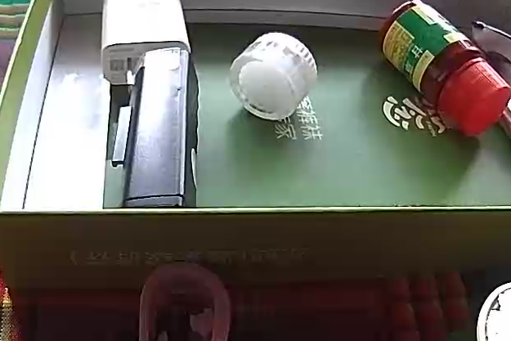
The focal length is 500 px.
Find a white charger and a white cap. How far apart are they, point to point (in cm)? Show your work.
White charger: at (145, 29), depth ≈ 17.7 cm
White cap: at (273, 74), depth ≈ 16.2 cm
Offset in the image plane ≈ 4.9 cm
Depth offset = 17.7 − 16.2 = 1.5 cm
Distance = √(offset in the image plane² + depth offset²) = √(4.9² + 1.5²) = 5.1 cm
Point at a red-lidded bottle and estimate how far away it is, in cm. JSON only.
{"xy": [447, 65], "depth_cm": 16.8}
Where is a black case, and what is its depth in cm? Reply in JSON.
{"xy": [157, 131], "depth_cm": 13.6}
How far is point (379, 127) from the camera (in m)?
0.18
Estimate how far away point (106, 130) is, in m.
0.17
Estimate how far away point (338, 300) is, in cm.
13.9
